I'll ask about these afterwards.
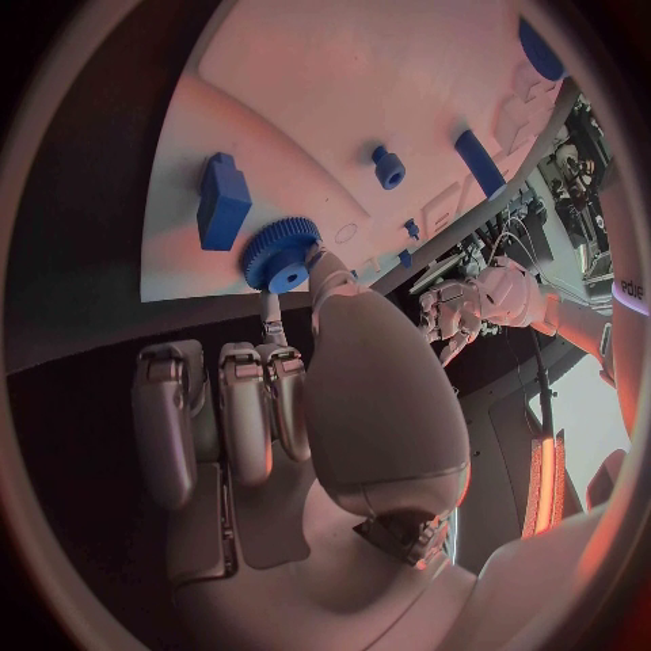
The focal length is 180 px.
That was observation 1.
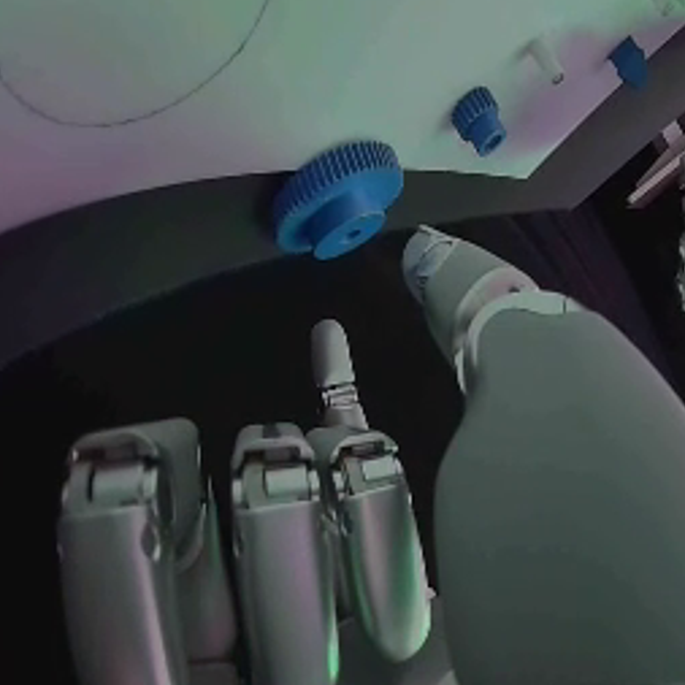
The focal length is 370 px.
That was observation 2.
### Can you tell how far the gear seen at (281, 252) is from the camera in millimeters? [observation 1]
About 113mm.

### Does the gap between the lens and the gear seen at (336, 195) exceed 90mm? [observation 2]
Yes.

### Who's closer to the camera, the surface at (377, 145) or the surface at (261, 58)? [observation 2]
The surface at (261, 58) is nearer.

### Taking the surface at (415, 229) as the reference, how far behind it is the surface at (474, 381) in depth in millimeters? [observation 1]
I'd say 2002mm.

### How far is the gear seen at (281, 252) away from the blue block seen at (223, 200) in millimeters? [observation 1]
It's about 66mm.

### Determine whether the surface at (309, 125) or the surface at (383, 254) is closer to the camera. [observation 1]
The surface at (309, 125), it seems.

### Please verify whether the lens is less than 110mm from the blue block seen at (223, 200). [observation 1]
Yes.

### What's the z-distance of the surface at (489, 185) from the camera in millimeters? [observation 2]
Roughly 271mm.

